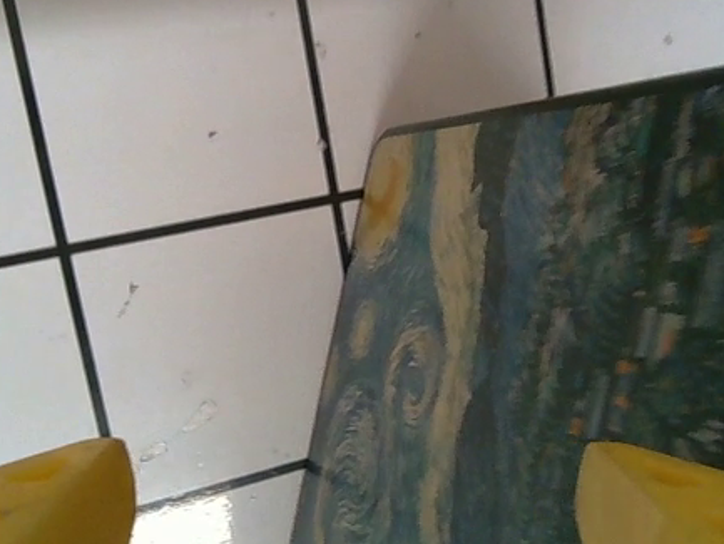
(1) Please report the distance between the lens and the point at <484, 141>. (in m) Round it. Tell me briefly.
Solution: In this image, the depth of the point at <484, 141> is roughly 0.17 m.
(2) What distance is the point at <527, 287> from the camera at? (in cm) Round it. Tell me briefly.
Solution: The point at <527, 287> is at a depth of 14 cm.
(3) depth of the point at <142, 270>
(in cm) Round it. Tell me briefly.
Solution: The camera is separated from the point at <142, 270> by 24 cm.
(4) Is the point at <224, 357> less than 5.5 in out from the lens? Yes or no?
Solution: no
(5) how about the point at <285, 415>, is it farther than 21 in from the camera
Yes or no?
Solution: no
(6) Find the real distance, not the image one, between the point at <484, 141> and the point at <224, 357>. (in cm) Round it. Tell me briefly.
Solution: The distance of the point at <484, 141> from the point at <224, 357> is about 13 cm.
